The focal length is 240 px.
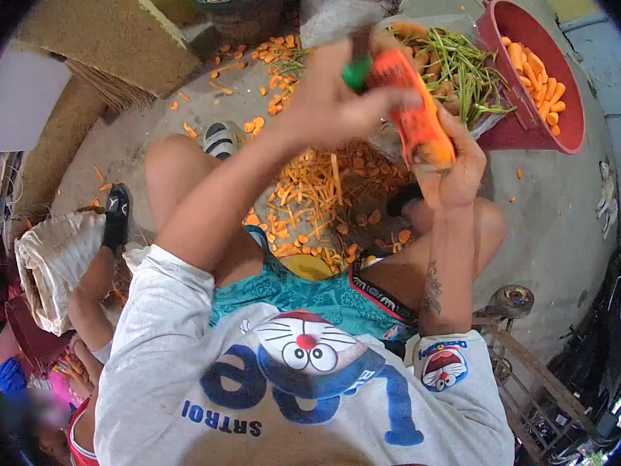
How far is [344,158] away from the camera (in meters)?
0.771

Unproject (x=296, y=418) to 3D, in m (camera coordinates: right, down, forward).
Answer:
(-0.014, 0.174, 0.175)

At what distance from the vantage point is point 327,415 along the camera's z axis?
0.624 ft

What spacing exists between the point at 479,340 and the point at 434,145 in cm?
29.7

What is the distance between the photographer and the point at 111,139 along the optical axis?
2.407ft

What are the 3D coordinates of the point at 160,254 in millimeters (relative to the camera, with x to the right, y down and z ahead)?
(-173, 24, 236)

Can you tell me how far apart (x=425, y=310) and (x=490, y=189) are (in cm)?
85.0

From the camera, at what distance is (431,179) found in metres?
0.243

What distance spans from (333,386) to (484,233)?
0.310 metres

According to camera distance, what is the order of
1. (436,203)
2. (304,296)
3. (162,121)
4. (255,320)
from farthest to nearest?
(162,121), (304,296), (255,320), (436,203)

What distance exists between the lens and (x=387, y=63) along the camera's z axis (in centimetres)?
15.3

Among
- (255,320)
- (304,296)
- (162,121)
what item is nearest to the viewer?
(255,320)

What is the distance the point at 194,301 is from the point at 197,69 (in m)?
0.888

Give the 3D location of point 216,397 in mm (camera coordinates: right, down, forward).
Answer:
(-81, 139, 156)

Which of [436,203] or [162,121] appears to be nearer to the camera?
[436,203]

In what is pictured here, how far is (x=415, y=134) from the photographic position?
0.663 feet

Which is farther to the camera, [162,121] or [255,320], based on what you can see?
[162,121]

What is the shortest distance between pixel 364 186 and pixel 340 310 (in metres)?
0.499

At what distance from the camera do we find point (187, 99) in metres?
0.717

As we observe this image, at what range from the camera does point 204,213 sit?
0.800 ft

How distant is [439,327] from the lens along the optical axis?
30.2cm

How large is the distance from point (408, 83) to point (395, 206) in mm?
685
